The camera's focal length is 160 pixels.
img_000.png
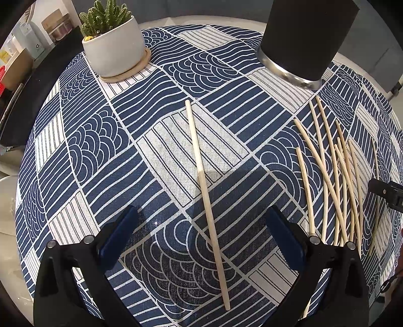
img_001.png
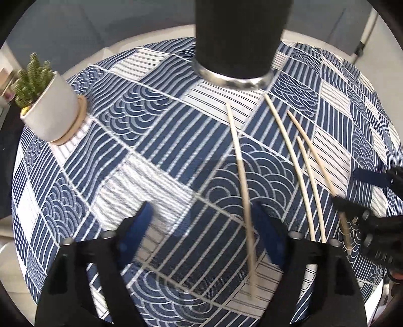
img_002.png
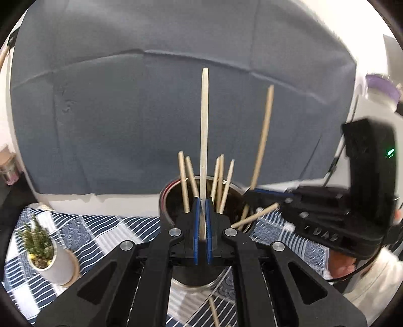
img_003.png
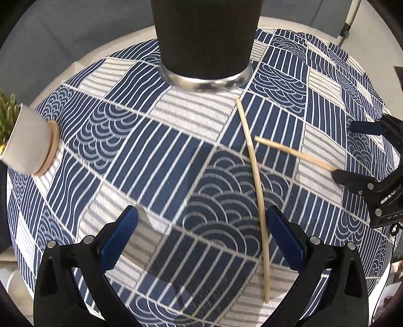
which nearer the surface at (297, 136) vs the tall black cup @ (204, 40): tall black cup @ (204, 40)
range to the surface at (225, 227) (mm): 109
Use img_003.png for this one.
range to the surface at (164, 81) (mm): 155
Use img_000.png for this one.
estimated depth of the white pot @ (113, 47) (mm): 113
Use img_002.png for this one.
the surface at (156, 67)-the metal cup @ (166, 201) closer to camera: metal cup @ (166, 201)
